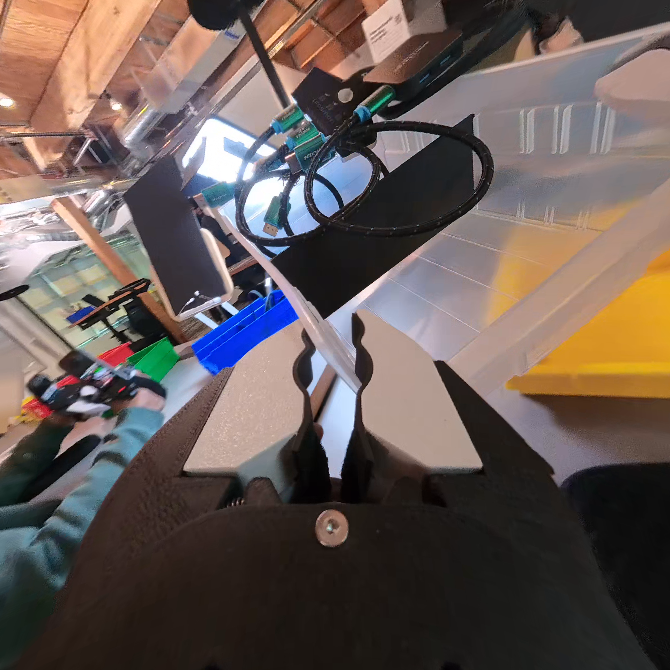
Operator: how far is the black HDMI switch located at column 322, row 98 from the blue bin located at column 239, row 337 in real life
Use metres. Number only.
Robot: 0.492
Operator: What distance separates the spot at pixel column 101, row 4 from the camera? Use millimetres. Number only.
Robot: 2568
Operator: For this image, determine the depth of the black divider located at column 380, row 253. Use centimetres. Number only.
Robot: 22.0
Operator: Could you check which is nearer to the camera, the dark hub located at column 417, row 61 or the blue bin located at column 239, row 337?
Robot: dark hub
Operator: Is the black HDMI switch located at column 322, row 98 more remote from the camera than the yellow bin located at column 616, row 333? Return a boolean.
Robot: false
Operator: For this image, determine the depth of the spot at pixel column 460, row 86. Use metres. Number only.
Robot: 0.217
